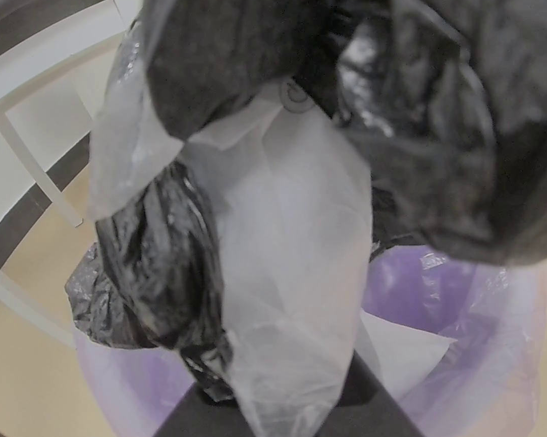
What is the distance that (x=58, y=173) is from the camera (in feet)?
2.52

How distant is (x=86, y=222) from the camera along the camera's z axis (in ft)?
2.03

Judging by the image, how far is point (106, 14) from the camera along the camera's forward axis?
18.0cm

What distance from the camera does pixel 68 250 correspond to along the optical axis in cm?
55.1

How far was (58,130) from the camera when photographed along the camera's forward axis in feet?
2.47

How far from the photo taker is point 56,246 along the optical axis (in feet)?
1.89
